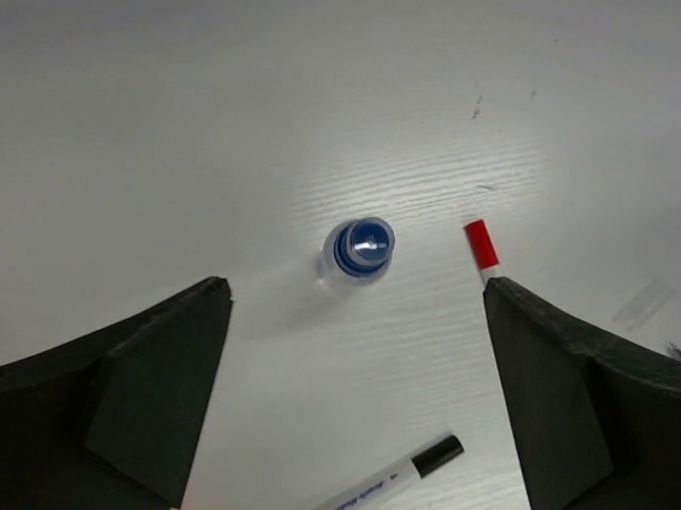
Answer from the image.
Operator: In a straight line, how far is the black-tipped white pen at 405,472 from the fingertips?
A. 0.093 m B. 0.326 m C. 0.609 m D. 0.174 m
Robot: D
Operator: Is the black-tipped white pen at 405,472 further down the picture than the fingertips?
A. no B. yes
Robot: B
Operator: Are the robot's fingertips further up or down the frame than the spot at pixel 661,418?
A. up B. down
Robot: A
